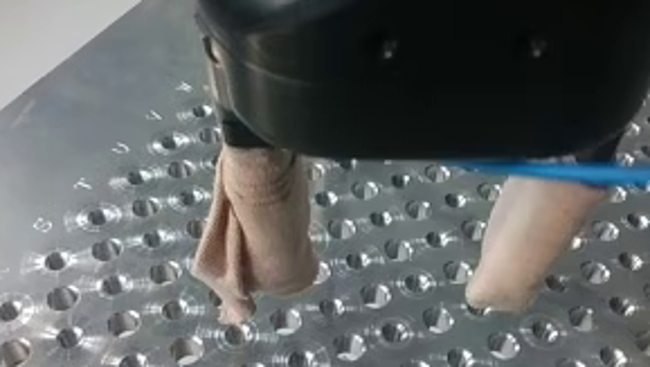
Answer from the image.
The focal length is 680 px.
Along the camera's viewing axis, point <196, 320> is 196 mm out.
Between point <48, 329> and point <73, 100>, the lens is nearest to point <48, 329>.
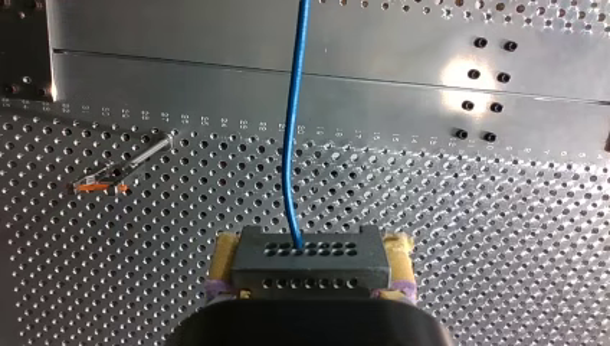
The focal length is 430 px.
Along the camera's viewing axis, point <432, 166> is 465 mm out.
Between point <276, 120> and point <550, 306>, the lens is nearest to point <276, 120>.
